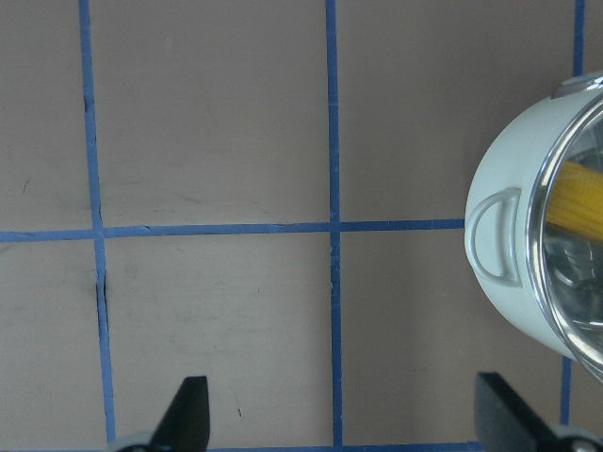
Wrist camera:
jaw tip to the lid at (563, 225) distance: 11.3 inches
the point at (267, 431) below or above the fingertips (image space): below
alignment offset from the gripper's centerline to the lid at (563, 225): right by 7.9 inches and up by 1.5 inches
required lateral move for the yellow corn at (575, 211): right
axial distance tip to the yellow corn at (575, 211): 7.6 inches
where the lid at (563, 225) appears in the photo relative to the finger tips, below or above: above
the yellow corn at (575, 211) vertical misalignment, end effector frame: up by 2.0 inches
